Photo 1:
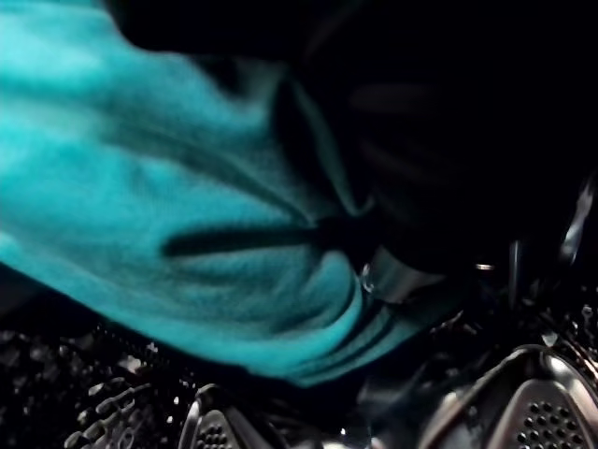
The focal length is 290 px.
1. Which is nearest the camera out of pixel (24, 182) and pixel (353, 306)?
pixel (24, 182)
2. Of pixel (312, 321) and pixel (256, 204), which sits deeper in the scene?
pixel (312, 321)
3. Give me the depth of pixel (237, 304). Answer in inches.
3.2
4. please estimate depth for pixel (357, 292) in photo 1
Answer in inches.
3.4
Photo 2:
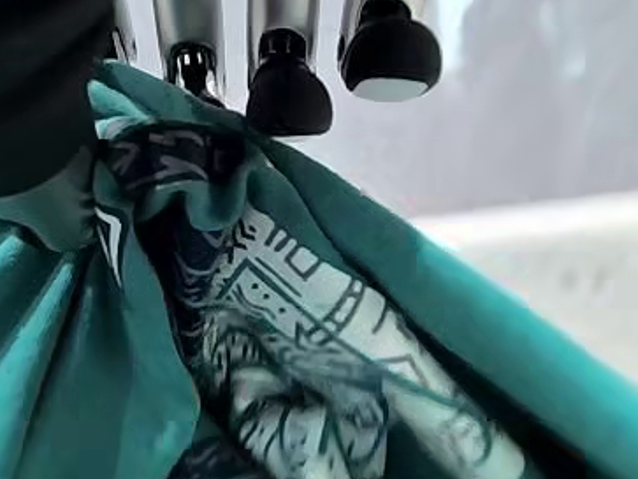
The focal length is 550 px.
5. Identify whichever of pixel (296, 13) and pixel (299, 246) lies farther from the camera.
pixel (296, 13)
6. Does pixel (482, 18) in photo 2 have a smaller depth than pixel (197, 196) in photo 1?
nope
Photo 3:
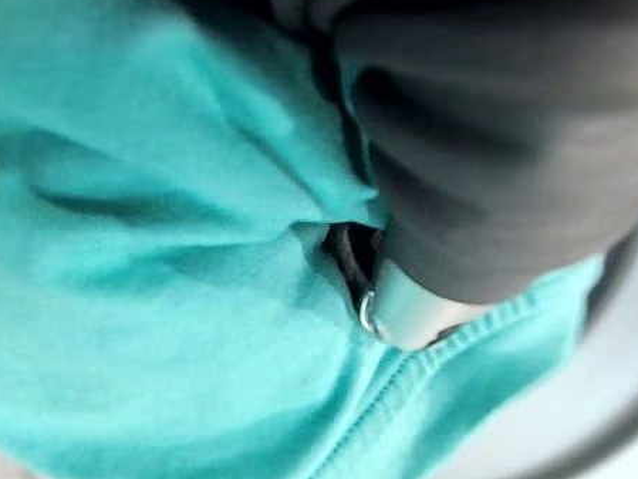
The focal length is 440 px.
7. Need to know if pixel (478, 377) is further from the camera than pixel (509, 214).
yep
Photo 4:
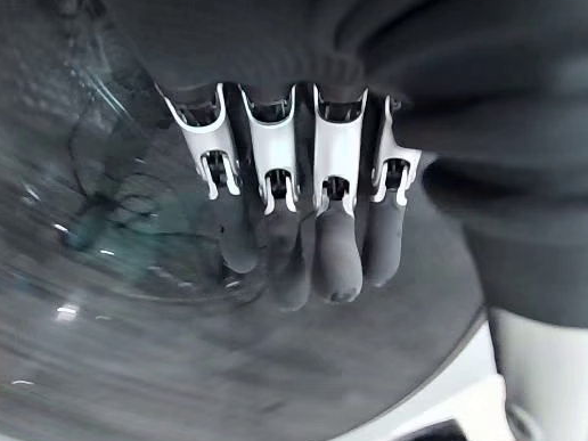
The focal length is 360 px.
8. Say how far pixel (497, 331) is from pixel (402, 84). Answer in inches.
2.2
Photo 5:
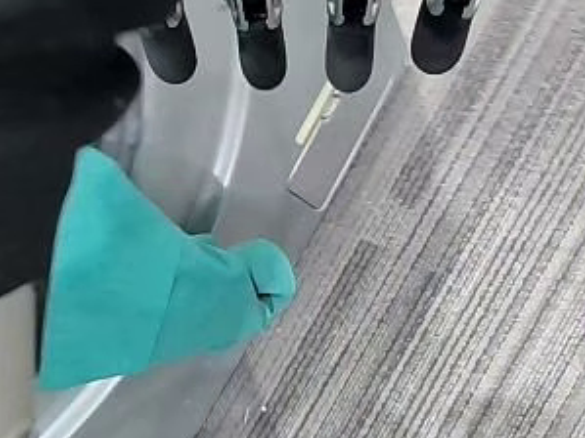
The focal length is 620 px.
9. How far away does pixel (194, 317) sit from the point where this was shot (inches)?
12.2
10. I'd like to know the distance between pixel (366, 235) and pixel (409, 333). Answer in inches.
3.6
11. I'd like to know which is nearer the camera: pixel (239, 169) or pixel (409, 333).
pixel (239, 169)
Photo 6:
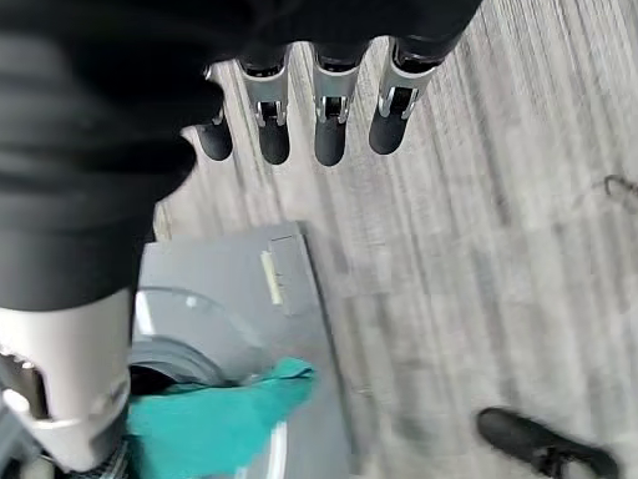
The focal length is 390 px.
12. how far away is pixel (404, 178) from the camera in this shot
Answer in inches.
25.5
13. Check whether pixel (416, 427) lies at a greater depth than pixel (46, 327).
yep
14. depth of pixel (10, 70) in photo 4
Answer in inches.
6.6
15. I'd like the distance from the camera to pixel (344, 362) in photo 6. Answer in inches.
30.1
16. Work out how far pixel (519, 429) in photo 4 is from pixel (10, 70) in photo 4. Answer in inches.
8.9
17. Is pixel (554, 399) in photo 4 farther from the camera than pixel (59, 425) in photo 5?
nope
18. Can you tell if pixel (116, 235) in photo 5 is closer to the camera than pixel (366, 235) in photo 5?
yep
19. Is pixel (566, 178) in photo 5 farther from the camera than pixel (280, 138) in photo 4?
yep
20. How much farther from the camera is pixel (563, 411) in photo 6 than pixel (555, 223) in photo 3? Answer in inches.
20.0
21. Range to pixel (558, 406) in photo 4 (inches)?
2.7
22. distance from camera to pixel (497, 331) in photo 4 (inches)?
2.9
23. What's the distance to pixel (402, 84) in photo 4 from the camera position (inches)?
2.5
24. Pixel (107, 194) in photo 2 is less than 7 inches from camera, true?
yep
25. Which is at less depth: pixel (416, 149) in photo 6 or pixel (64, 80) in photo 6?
pixel (64, 80) in photo 6
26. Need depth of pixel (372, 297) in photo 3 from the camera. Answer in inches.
3.8
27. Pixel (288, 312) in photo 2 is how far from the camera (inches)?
3.0
